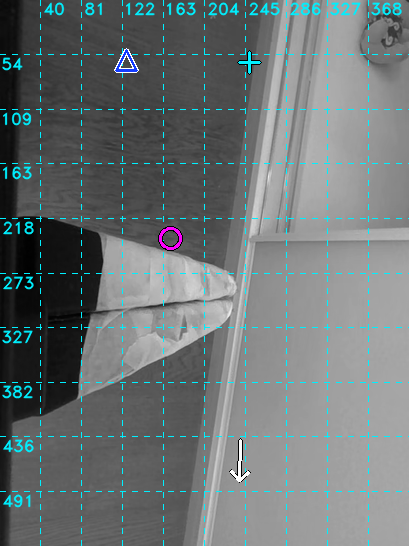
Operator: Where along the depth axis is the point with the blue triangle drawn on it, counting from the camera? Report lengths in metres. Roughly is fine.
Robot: 0.64 meters
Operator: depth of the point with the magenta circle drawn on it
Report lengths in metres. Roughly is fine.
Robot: 0.70 meters
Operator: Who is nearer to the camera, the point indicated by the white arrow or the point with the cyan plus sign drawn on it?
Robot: The point indicated by the white arrow
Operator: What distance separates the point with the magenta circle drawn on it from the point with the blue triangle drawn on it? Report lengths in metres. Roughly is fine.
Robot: 0.33 meters
